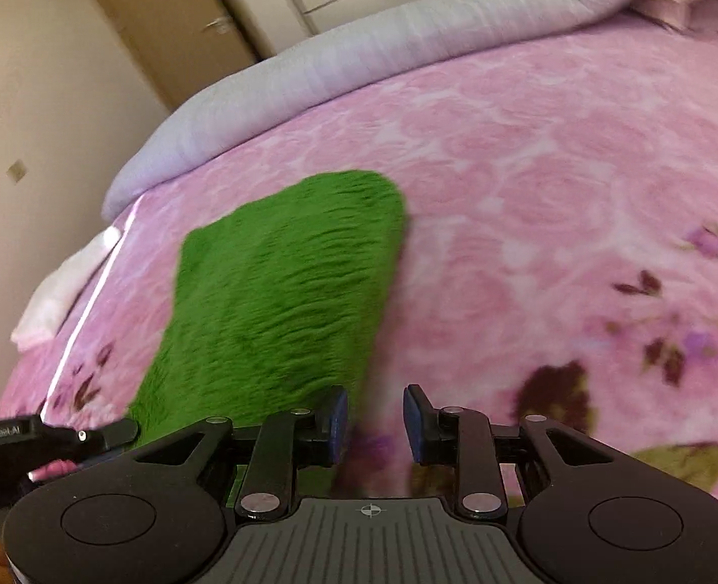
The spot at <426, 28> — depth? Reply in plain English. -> The camera is 0.62 meters from the spot at <426, 28>.
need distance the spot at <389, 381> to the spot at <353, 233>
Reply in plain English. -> Roughly 0.09 meters.
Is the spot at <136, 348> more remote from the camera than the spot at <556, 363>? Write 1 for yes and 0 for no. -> 1
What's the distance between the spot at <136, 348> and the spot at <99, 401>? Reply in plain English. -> Straight line: 0.07 meters.
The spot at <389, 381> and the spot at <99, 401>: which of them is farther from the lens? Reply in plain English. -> The spot at <99, 401> is more distant.
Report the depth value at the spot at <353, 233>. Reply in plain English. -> Around 0.22 meters.
